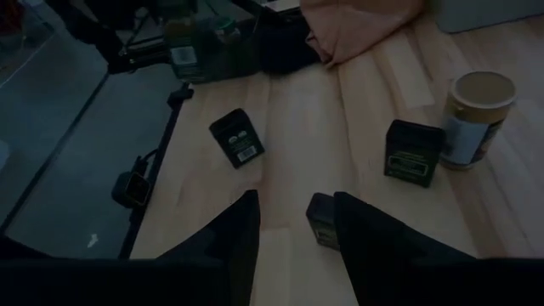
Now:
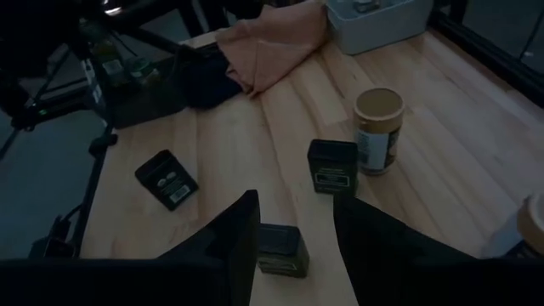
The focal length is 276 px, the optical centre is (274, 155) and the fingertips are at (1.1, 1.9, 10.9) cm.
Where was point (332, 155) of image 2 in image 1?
[414, 139]
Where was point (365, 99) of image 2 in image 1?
[467, 83]
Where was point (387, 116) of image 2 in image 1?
[492, 104]
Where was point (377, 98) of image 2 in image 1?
[483, 82]
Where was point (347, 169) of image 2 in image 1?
[428, 157]
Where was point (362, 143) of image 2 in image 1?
[452, 131]
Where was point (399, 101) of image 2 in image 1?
[512, 89]
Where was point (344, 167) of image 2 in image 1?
[426, 154]
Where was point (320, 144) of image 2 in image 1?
[402, 126]
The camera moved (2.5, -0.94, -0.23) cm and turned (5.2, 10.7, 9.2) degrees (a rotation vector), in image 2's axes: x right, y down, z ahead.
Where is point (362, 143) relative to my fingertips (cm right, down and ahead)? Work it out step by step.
Same point in image 1: (452, 131)
Lens distortion: small
With the camera's turn undone = (452, 131) rotated by (-5.2, -10.7, -9.2) degrees = (382, 136)
Disparity in x = 382 − 362 = 20 px
Pixels from centre = 382 − 274 = 108 px
Depth = (focal length × move right − pixels from centre × move ahead) ÷ disparity = (276 × 2.5 − 108 × (-0.23)) ÷ 20 = (690 − (-24.84)) ÷ 20 = 714.84 ÷ 20 = 35.7 cm
Right of the camera = (x − centre x) × depth ÷ focal length = (362 − 274) × 35.7 ÷ 276 = 11.4 cm
Down from the camera = (y − centre y) × depth ÷ focal length = (143 − 155) × 35.7 ÷ 276 = -1.6 cm
From the fingertips = (right, down, depth) − fingertips = (11.4, -1.6, 35.7) − (1.1, 1.9, 10.9) = (10.3, -3.5, 24.8) cm
If I closed now, would that point be between the fingertips? no
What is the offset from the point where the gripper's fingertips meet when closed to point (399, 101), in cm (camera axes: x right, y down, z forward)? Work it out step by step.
Same point in image 1: (512, 89)
Lens distortion: small, but the parallax is too slight for a reliable depth
Depth ≈ 31.8 cm
Right of the camera = (x − centre x) × depth ÷ focal length = (399 − 274) × 31.8 ÷ 276 = 14.4 cm
Down from the camera = (y − centre y) × depth ÷ focal length = (101 − 155) × 31.8 ÷ 276 = -6.2 cm
From the fingertips = (right, down, depth) − fingertips = (14.4, -6.2, 31.8) − (1.1, 1.9, 10.9) = (13.3, -8.1, 20.9) cm
If I closed now, would that point be between the fingertips? no
